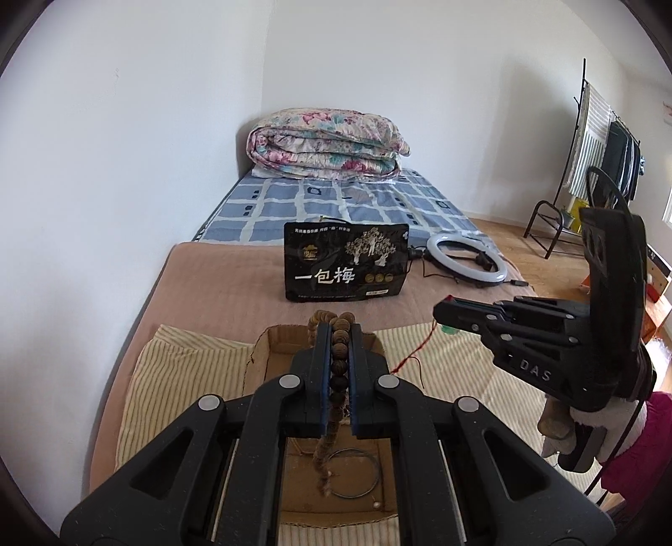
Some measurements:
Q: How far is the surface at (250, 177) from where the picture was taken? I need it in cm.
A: 110.1 cm from the camera.
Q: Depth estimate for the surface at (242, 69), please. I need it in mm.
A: 809 mm or so.
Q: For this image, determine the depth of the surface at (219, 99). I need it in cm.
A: 67.1 cm.
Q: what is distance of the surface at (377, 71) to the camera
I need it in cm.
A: Looks like 123.1 cm.
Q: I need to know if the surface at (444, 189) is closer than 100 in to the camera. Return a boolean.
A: true
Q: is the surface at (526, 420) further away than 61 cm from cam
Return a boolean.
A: false
